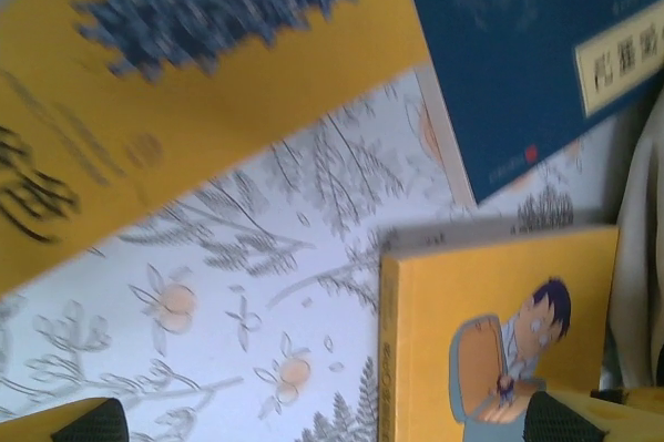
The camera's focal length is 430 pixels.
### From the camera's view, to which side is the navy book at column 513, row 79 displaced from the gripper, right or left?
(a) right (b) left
a

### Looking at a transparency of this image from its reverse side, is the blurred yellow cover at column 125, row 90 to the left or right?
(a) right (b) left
a

